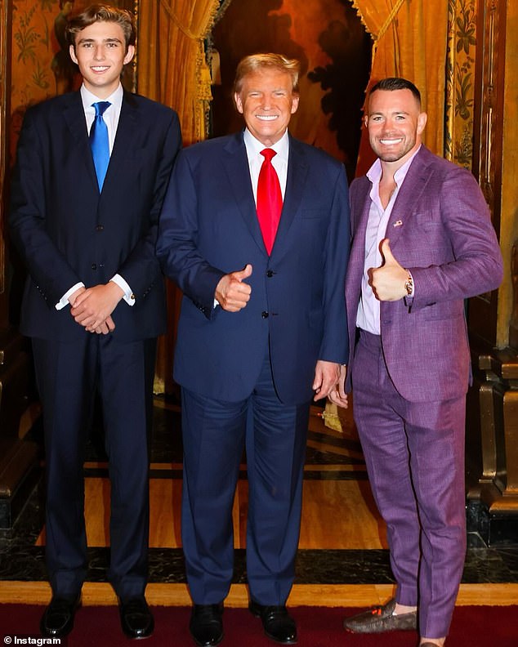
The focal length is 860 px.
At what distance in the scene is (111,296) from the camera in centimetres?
252

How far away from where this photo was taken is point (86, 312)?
250cm

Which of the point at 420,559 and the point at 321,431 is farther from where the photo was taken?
the point at 321,431

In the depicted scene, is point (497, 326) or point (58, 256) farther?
point (497, 326)

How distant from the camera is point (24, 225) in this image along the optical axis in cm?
256

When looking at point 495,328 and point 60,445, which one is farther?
point 495,328

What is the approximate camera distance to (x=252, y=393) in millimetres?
2592

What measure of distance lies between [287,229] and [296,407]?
0.53 meters

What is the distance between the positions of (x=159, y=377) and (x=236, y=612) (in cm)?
332

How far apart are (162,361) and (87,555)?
331 centimetres

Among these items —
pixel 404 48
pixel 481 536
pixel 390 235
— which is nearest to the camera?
pixel 390 235

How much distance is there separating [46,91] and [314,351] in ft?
9.17

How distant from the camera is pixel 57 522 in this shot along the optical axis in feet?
8.79

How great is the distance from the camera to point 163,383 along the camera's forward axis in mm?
6074

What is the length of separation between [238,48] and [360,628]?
425 centimetres

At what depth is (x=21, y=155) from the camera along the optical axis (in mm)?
2576

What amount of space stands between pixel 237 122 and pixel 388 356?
386 cm

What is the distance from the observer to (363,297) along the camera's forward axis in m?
2.59

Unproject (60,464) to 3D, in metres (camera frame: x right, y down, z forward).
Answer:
(-0.62, 0.44, 2.66)

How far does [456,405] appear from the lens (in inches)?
98.3

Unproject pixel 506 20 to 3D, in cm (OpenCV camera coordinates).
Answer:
(97, -120, 339)

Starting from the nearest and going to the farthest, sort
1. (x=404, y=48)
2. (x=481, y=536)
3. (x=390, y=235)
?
1. (x=390, y=235)
2. (x=481, y=536)
3. (x=404, y=48)

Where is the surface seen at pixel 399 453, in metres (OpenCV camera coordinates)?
(0.43, 0.40, 2.66)
